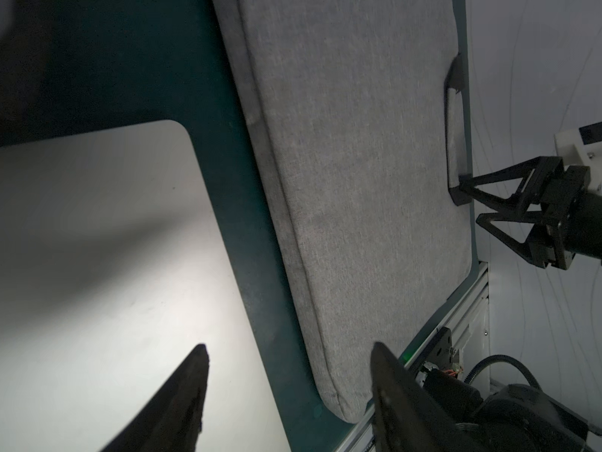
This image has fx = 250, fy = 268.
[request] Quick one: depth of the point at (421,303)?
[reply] around 29.6 centimeters
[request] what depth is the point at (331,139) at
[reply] around 18.4 centimeters
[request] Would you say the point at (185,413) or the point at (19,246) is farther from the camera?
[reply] the point at (19,246)
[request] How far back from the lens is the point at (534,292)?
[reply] around 51.8 centimeters
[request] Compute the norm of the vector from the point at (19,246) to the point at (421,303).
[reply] around 32.9 centimeters
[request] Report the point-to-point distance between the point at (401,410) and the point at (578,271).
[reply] around 59.9 centimeters
